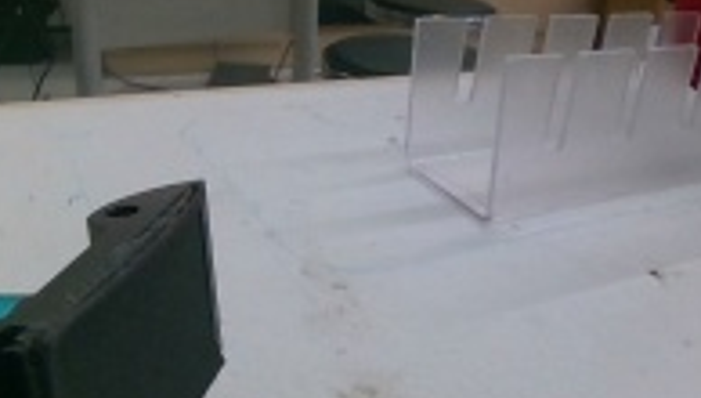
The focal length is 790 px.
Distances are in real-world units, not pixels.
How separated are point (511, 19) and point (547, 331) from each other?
162 millimetres

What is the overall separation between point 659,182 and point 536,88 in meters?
0.10

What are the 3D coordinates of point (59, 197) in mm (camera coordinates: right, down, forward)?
(-110, -1, 318)

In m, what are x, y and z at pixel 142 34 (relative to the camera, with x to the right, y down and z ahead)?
(-0.476, -0.384, 1.896)

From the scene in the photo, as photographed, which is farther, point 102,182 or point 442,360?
point 102,182

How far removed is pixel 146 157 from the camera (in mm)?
359

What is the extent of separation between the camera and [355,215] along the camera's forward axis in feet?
1.03

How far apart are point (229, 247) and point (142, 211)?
7.70 inches

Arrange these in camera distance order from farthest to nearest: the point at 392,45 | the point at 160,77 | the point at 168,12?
the point at 160,77 > the point at 168,12 > the point at 392,45

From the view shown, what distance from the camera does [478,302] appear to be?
0.26 metres

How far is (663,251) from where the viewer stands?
29.6 centimetres

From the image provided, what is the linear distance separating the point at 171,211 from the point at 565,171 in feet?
0.83

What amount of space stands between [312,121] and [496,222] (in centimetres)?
13.8

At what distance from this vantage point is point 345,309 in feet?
0.83

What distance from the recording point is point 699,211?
1.085ft

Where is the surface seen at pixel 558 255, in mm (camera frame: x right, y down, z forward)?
(79, 21, 289)

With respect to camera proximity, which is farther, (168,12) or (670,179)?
(168,12)

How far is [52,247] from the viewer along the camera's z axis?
28.2 centimetres

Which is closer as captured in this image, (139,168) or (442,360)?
(442,360)

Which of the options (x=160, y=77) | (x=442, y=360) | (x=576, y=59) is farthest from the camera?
(x=160, y=77)

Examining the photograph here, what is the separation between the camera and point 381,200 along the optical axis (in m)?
0.33

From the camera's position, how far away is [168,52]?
261.7 centimetres

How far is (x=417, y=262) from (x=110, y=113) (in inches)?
7.98
